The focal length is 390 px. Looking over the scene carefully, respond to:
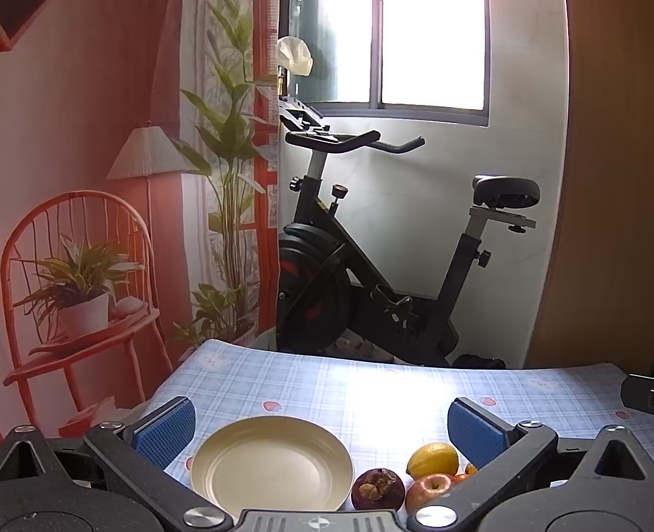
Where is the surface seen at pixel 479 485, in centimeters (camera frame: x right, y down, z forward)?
(3.1, 4.3, 6.5)

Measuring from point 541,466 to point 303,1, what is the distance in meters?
2.066

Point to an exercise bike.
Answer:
(378,281)

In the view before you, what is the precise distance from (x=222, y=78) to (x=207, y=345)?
0.729m

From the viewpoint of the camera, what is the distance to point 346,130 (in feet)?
4.976

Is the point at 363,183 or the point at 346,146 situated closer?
the point at 346,146

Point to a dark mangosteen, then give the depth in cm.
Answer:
[378,490], 35.2 cm

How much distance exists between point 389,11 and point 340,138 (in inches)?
34.66

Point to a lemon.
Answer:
[433, 460]

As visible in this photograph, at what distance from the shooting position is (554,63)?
3.546 ft

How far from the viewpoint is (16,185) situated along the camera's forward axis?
578 mm

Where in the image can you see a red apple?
(428, 490)

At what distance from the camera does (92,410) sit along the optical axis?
0.802m

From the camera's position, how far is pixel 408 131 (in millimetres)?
1379

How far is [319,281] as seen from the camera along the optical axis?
1.368 m

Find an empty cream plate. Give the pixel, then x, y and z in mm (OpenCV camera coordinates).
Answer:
(244, 478), at (-99, 250, 412)

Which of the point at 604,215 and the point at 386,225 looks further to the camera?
the point at 386,225

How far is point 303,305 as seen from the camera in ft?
4.728

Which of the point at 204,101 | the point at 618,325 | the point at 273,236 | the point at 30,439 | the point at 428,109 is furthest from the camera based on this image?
the point at 428,109

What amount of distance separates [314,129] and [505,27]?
2.675ft

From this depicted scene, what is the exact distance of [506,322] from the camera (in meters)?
1.367

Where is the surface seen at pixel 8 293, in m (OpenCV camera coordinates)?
(-0.636, 0.035, 0.598)
